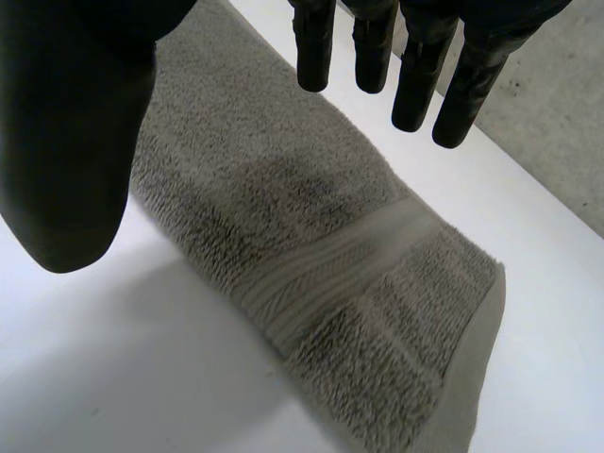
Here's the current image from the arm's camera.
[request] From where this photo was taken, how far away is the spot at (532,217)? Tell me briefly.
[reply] 437 mm.
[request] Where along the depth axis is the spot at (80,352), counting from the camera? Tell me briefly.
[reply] 131 mm from the camera.
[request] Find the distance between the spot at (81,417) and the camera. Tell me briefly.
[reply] Estimated at 120 mm.
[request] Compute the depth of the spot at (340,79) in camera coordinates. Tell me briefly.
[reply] The spot at (340,79) sits about 418 mm away.
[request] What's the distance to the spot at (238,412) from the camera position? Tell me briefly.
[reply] Close to 139 mm.
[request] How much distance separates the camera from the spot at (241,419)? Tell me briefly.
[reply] 138 mm from the camera.
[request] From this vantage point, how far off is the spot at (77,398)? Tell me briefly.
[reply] Close to 122 mm.
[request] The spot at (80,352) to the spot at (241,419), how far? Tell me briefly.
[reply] 63 mm or so.
